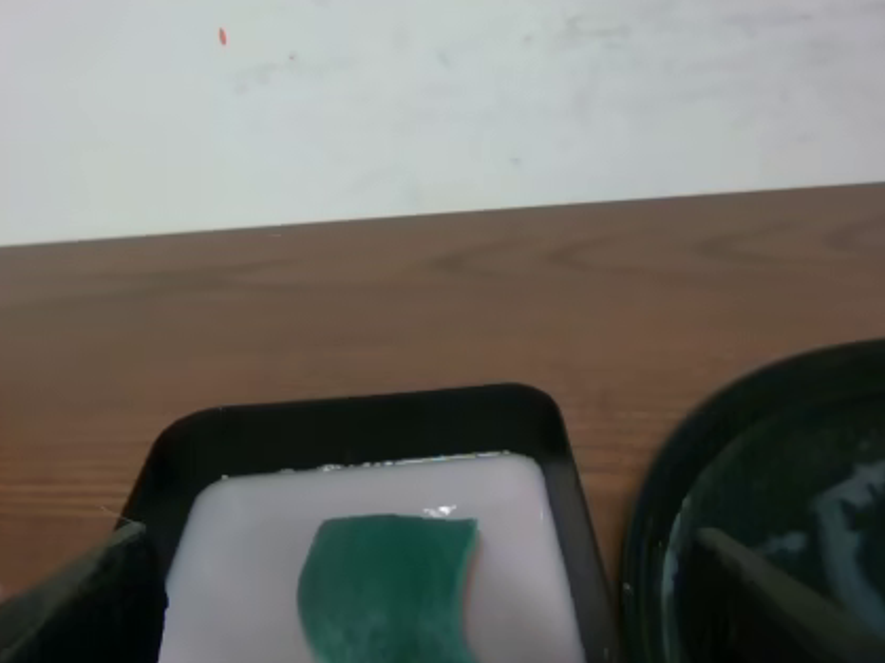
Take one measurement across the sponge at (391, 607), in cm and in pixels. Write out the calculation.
Physical span ≈ 6.0 cm
Edge pixels: (298, 607), (461, 607)
Span in the image = 461 - 298 = 163 px
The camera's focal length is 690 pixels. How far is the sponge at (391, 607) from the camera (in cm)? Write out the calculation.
Distance from the camera = focal length × physical span / span in the image = 690 × 6.0 / 163 = 25.4 cm
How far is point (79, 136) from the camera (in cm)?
58.5
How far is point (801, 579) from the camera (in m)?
0.264
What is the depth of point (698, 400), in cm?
36.6
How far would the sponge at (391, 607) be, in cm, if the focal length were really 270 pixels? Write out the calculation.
Distance from the camera = focal length × physical span / span in the image = 270 × 6.0 / 163 = 9.9 cm
